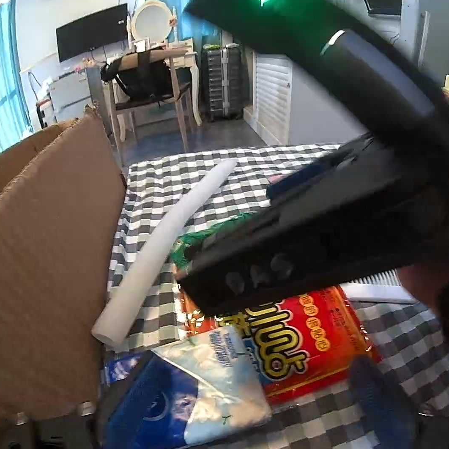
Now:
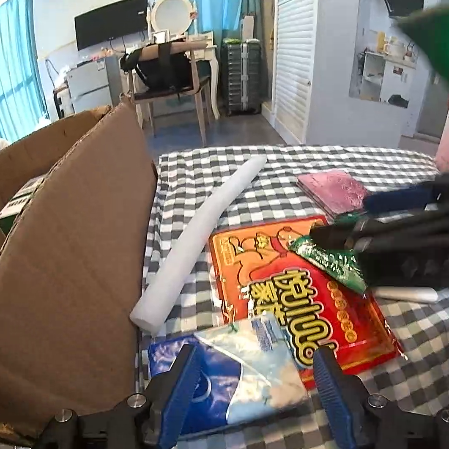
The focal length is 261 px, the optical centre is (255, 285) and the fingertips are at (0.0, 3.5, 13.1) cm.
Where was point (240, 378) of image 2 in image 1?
[198, 396]
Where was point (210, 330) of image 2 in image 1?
[169, 345]
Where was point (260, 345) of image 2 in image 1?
[218, 360]
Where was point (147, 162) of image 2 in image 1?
[115, 173]
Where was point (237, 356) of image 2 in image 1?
[194, 372]
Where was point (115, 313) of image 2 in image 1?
[77, 328]
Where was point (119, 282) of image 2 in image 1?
[81, 297]
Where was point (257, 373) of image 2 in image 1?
[214, 390]
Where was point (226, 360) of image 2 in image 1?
[184, 376]
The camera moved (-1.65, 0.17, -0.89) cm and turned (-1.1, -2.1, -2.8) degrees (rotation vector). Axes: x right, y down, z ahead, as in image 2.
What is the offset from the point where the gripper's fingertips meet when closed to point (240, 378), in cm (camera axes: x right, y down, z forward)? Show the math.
In image 1: (198, 396)
Lens distortion: too large to triangulate
Estimated depth ≈ 11.3 cm
Right of the camera ≈ -0.7 cm
Down from the camera ≈ 4.2 cm
From the fingertips = (right, down, depth) - fingertips = (-0.7, 4.2, 11.3) - (0.0, 3.5, 13.1) = (-0.7, 0.7, -1.8) cm
Between the fingers? yes
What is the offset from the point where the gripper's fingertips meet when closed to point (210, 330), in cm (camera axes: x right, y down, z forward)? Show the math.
In image 1: (169, 345)
Lens distortion: too large to triangulate
Estimated depth ≈ 13.0 cm
Right of the camera = (x - centre x) * depth / focal length = (210 - 255) * 13.0 / 261 = -2.2 cm
Down from the camera = (y - centre y) * depth / focal length = (330 - 285) * 13.0 / 261 = 2.2 cm
From the fingertips = (right, down, depth) - fingertips = (-2.2, 2.2, 13.0) - (0.0, 3.5, 13.1) = (-2.2, -1.3, -0.1) cm
Between the fingers? maybe
